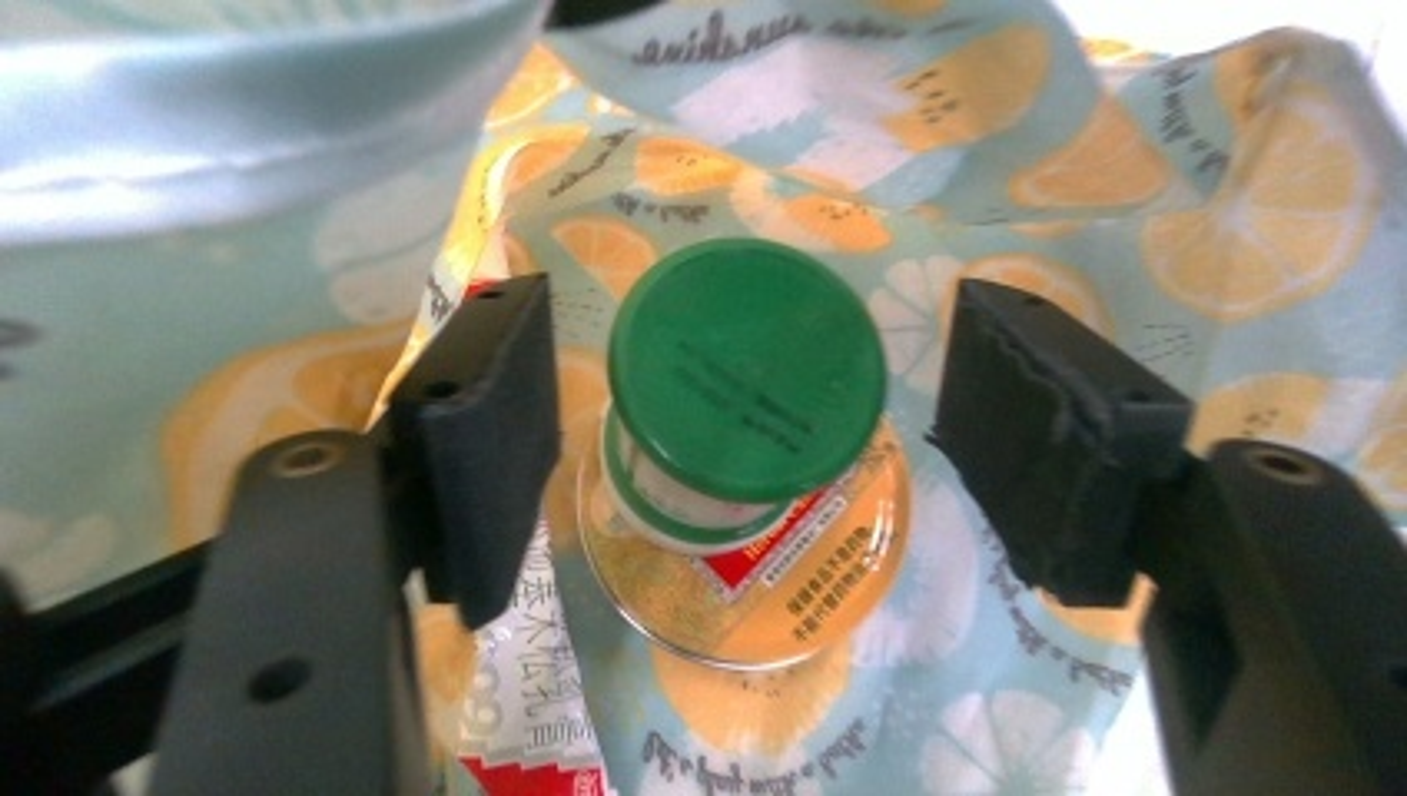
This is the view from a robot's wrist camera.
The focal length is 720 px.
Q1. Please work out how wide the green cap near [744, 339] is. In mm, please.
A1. 39

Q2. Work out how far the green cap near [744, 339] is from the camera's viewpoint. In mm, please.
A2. 105

